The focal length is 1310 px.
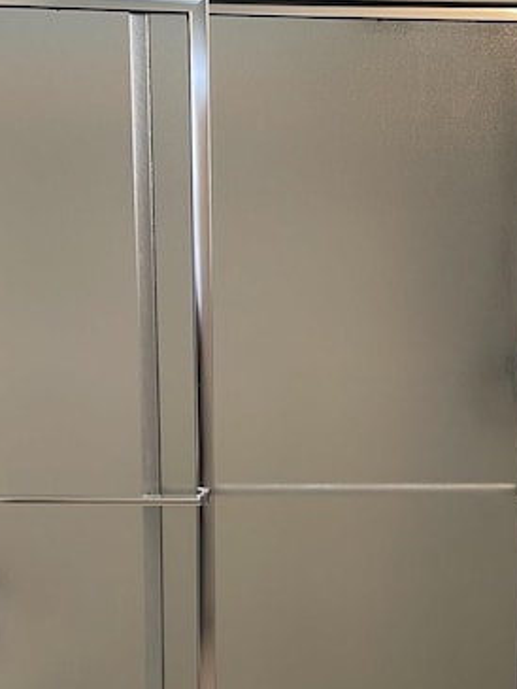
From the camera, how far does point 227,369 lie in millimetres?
2178

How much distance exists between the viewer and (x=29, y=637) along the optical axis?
2224 millimetres

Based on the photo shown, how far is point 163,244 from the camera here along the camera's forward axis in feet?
7.14

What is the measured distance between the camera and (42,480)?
2.20 meters

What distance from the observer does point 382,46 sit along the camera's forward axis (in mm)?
2158

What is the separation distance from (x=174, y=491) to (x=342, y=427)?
30 centimetres

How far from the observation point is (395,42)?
7.07ft

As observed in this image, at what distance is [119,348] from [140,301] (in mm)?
84

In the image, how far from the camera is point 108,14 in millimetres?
2148

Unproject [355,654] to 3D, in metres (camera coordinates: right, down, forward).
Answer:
(0.16, 0.53, 2.21)

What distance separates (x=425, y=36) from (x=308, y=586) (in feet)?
3.02

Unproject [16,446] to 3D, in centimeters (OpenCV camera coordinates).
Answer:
(-40, 17, 220)

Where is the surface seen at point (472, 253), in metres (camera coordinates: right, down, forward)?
(0.35, -0.15, 2.17)

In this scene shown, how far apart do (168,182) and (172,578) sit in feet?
2.13

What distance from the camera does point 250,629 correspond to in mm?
2209

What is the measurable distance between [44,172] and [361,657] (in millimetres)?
952

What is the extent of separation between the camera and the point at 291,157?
7.12 ft

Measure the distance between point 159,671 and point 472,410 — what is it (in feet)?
2.26
